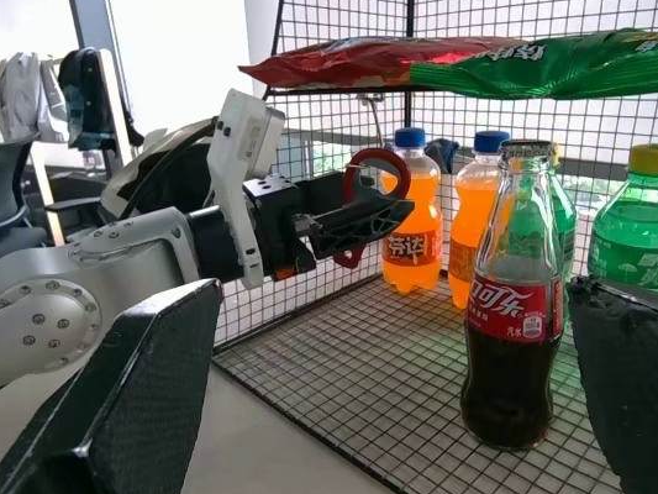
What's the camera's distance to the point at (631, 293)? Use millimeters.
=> 81 millimeters
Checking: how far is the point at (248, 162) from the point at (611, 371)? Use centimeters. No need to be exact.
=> 21 centimeters
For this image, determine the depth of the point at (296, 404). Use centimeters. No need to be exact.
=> 34 centimeters
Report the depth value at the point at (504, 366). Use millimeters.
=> 272 millimeters
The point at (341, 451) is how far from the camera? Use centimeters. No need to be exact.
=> 29 centimeters
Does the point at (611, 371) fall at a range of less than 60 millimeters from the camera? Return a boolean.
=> false
